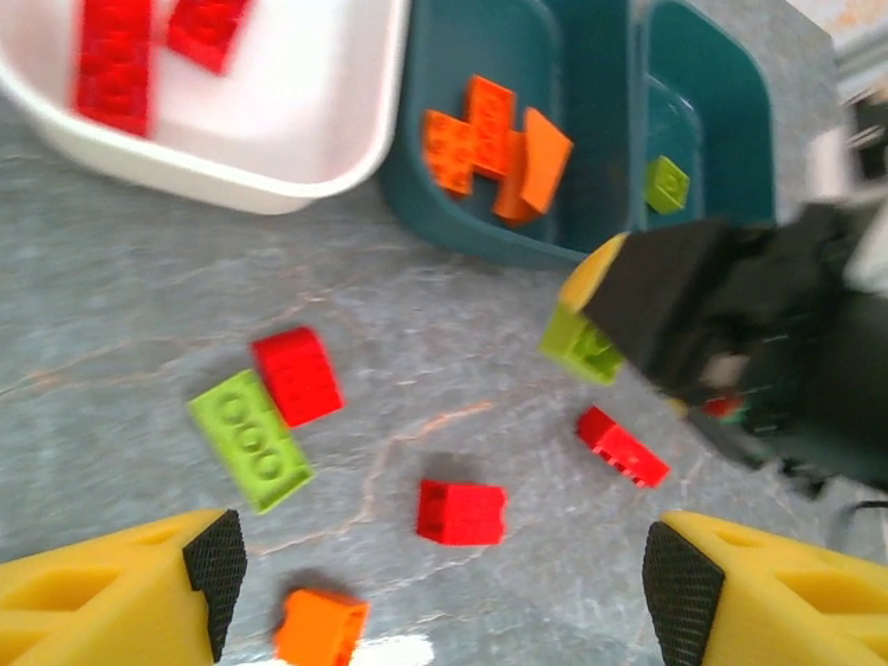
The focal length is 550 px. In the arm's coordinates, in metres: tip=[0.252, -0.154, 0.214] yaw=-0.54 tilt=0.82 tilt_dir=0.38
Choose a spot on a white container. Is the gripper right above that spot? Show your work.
White container: pixel (279, 135)
Where the gripper would land: (219, 469)
Error right in the image ≈ 0.019 m
Error up in the image ≈ 0.178 m
Image right, in the arm's axes = (cos(yaw), sin(yaw)) = (cos(-0.54), sin(-0.54)) = (0.858, -0.514)
Image up, in the arm's axes = (-sin(yaw), cos(yaw)) = (0.514, 0.858)
Move = error right × image right + error up × image up = 0.019 × (0.858, -0.514) + 0.178 × (0.514, 0.858) = (0.108, 0.143) m
New position = tip + move = (0.252, -0.154) + (0.108, 0.143) = (0.360, -0.011) m
Distance to move = √(0.108² + 0.143²) = 0.179 m
Lined up (within 0.02 m)? 0.179 ≥ 0.02, so no
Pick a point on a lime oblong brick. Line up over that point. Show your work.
Lime oblong brick: pixel (239, 416)
Where the gripper would land: (219, 469)
Error right in the image ≈ 0.005 m
Error up in the image ≈ 0.024 m
Image right, in the arm's axes = (cos(yaw), sin(yaw)) = (cos(-0.54), sin(-0.54)) = (0.858, -0.514)
Image up, in the arm's axes = (-sin(yaw), cos(yaw)) = (0.514, 0.858)
Move = error right × image right + error up × image up = 0.005 × (0.858, -0.514) + 0.024 × (0.514, 0.858) = (0.017, 0.018) m
New position = tip + move = (0.252, -0.154) + (0.017, 0.018) = (0.269, -0.136) m
Distance to move = √(0.017² + 0.018²) = 0.025 m
Lined up already (within 0.02 m)? 0.025 ≥ 0.02, so no
